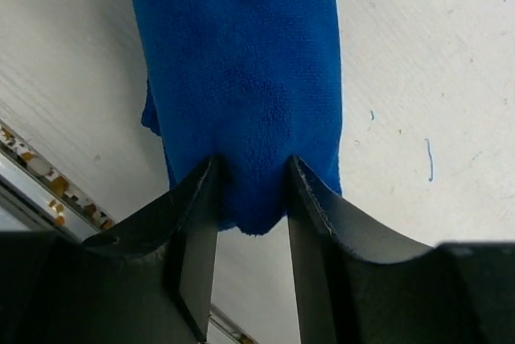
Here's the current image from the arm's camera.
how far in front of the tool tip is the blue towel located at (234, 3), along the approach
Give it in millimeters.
40 mm
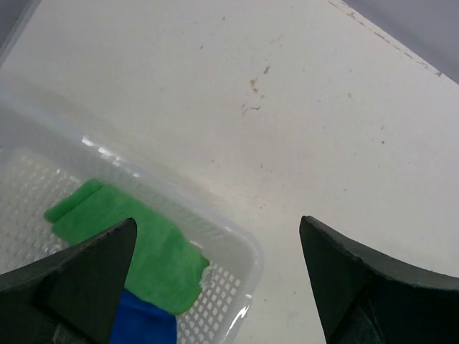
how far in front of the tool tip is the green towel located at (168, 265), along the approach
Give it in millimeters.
53 mm
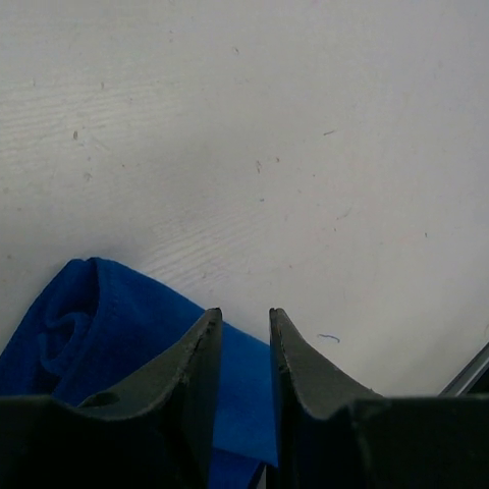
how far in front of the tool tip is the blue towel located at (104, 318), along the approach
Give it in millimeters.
7 mm
